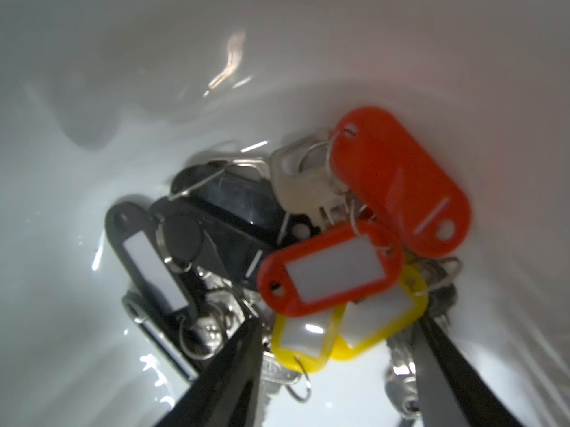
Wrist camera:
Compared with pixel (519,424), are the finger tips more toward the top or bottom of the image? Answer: top
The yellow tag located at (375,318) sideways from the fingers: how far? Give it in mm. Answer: 14 millimeters to the right
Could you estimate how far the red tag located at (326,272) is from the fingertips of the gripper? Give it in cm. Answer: 3.3 centimeters
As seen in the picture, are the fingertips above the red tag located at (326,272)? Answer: no
